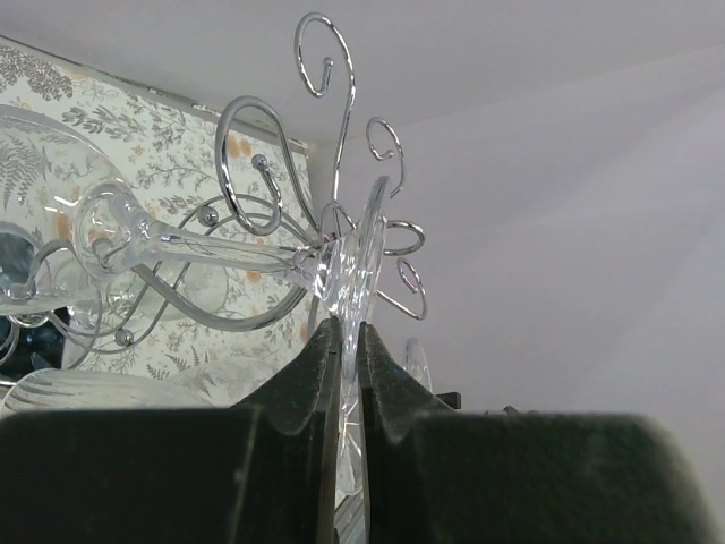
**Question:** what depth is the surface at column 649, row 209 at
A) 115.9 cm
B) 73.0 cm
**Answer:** B

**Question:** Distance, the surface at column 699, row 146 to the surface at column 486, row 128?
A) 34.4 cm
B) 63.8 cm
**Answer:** A

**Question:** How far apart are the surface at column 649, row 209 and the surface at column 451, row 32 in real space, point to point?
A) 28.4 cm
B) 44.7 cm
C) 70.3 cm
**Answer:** B

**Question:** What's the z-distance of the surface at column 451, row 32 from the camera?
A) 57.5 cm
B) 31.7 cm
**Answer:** A

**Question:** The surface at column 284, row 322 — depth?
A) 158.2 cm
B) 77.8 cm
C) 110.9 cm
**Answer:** B

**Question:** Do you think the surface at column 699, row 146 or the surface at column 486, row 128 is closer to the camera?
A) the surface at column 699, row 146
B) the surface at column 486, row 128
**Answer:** A

